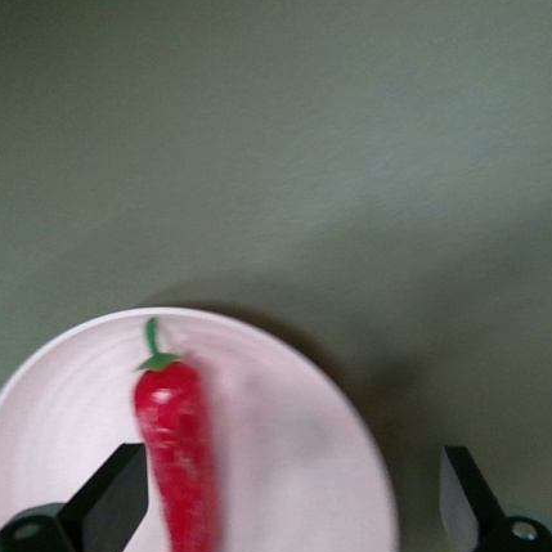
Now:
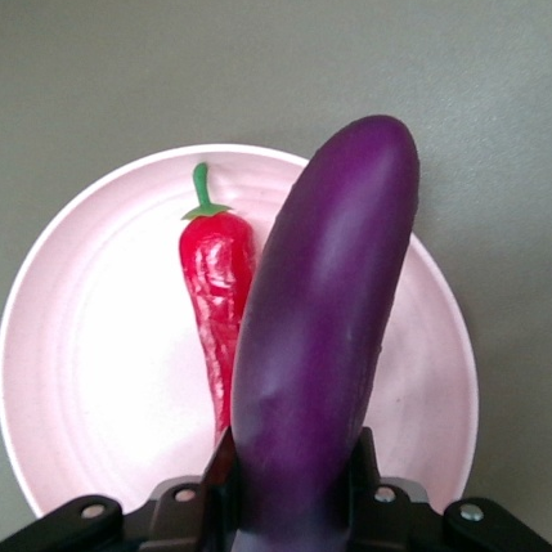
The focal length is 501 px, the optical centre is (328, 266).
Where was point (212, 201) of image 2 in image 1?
[163, 349]
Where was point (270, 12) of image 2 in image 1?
[208, 171]
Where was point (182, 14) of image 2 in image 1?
[128, 172]
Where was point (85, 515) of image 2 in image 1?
on the gripper
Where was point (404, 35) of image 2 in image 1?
[328, 193]
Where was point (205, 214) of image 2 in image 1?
[154, 369]
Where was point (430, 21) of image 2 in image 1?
[350, 181]
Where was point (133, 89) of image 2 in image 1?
[86, 237]
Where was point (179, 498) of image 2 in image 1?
on the gripper
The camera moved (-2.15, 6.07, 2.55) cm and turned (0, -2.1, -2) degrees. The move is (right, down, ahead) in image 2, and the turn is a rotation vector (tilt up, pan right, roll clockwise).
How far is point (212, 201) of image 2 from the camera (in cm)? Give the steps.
Same point in image 1: (163, 349)
Lens distortion: small
Without the rotation = (163, 349) rotated by (0, 2.1, 2) degrees = (180, 343)
Disparity in y = 343 − 201 = 142 px
Pixels from centre = 343 − 266 = 77 px
Depth = (focal length × move down − pixels from centre × move ahead) / disparity = (501 × 6.07 − 77 × 2.55) / 142 = (3041.07 − 196.35) / 142 = 2844.72 / 142 = 20.0 cm
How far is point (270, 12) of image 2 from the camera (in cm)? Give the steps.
Same point in image 1: (208, 171)
Lens distortion: small
Without the rotation = (208, 171) rotated by (0, 2.1, 2) degrees = (231, 168)
Disparity in y = 168 − 12 = 156 px
Pixels from centre = 168 − 266 = -98 px
Depth = (focal length × move down − pixels from centre × move ahead) / disparity = (501 × 6.07 − (-98) × 2.55) / 156 = (3041.07 − (-249.9)) / 156 = 3290.97 / 156 = 21.1 cm
